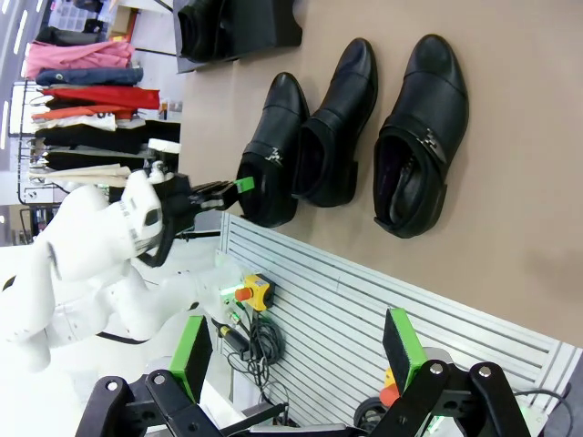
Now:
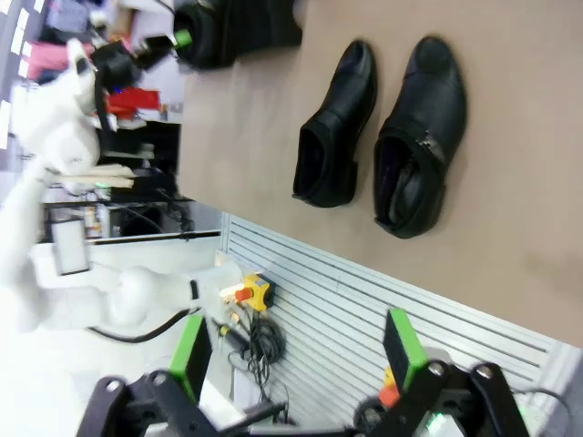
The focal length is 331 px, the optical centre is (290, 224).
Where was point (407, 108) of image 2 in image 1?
[408, 107]
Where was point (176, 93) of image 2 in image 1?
[175, 92]
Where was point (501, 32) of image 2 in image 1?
[502, 31]
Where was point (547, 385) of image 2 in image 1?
[549, 386]
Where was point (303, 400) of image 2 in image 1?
[303, 401]
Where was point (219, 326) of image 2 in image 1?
[218, 326]
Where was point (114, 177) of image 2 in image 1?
[113, 177]
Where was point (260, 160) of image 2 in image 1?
hidden
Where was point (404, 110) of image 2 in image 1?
[405, 109]
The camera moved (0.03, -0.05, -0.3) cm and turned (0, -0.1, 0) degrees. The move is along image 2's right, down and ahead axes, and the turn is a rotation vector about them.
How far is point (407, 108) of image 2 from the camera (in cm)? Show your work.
Same point in image 1: (408, 107)
Lens distortion: too large to triangulate
Depth by eye ≈ 37.1 cm
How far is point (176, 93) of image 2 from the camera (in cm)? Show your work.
Same point in image 1: (175, 92)
Lens distortion: too large to triangulate
Depth by eye ≈ 329.0 cm
